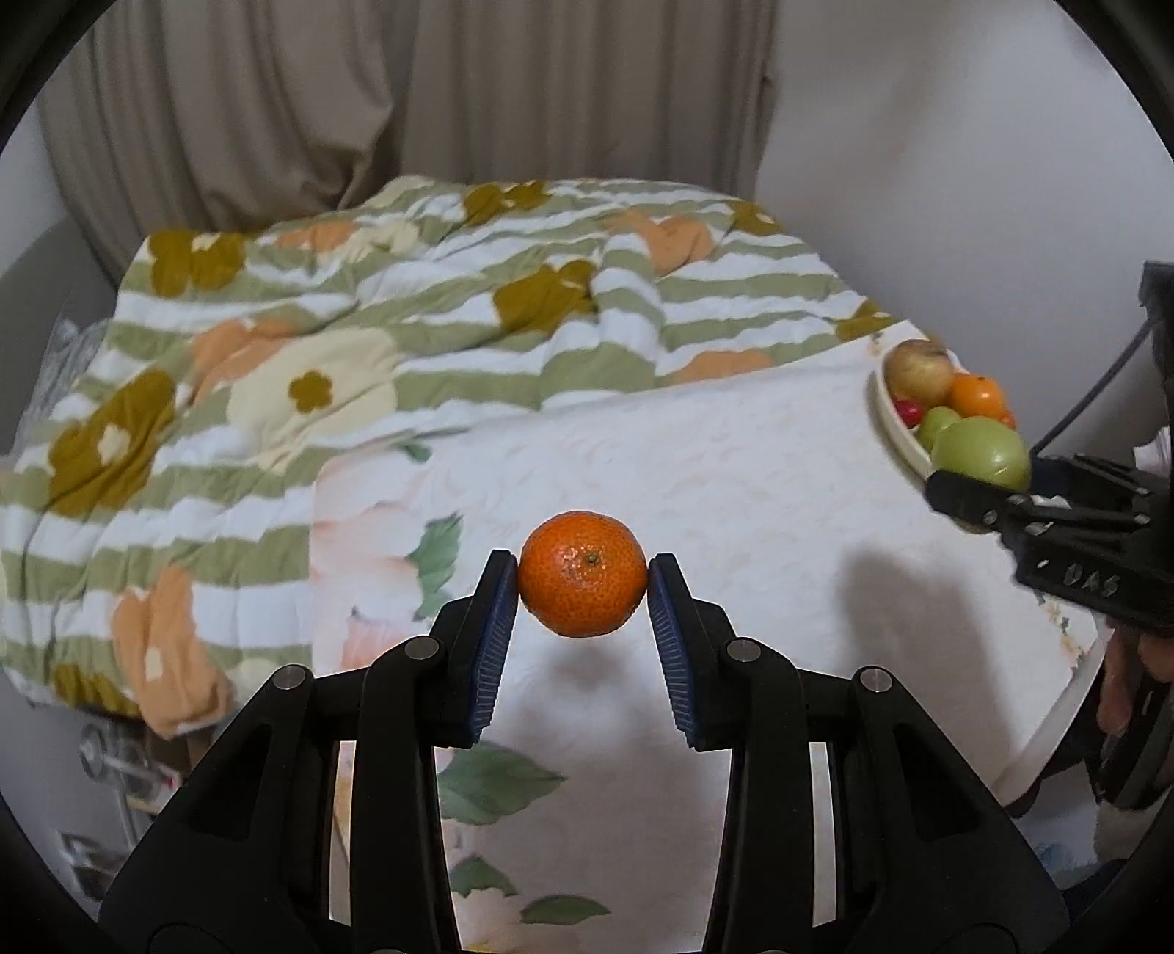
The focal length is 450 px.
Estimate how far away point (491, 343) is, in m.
0.662
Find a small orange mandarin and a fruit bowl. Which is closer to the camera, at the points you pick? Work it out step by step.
Small orange mandarin: pixel (584, 573), depth ~ 11.0 cm
Fruit bowl: pixel (892, 421), depth ~ 31.7 cm
Comparison: 11.0 < 31.7
Closer: small orange mandarin
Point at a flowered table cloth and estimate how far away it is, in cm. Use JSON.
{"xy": [734, 469], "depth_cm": 31.2}
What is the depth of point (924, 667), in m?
0.215
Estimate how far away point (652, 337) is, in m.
0.619
